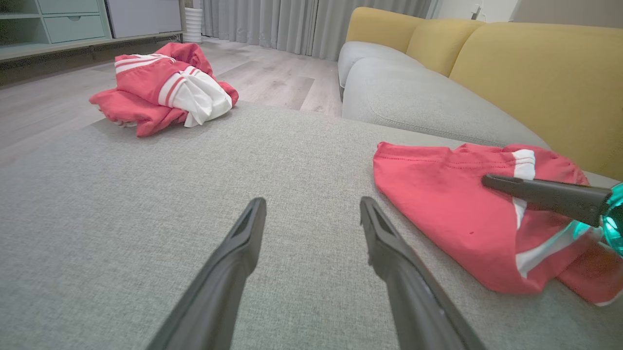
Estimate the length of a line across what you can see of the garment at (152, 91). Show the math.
Physical size: about 14.8 cm
Opposite edges: (97, 105), (213, 77)
Apparent size = sqrt((213 - 97)^2 + (105 - 77)^2) = 119 px
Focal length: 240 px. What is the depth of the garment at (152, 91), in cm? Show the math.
Distance from the camera = focal length * physical size / apparent size = 240 * 14.8 / 119 = 29.8 cm
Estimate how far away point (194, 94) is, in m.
0.31
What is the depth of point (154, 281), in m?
0.15
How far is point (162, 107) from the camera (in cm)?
28.8
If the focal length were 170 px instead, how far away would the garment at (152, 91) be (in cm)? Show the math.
Distance from the camera = focal length * physical size / apparent size = 170 * 14.8 / 119 = 21.1 cm
